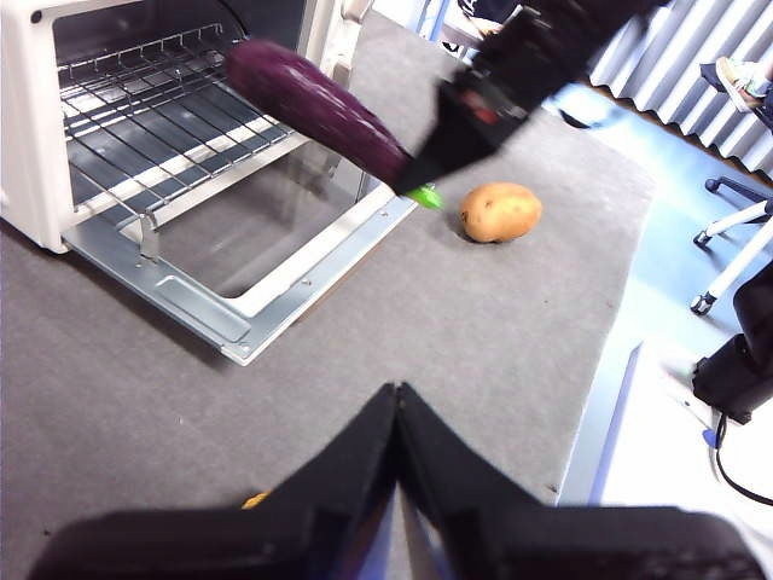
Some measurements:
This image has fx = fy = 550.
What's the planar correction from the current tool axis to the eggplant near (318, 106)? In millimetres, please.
left: 49 mm; up: 58 mm
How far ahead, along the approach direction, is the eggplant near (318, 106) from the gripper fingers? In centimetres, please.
~25.8 cm
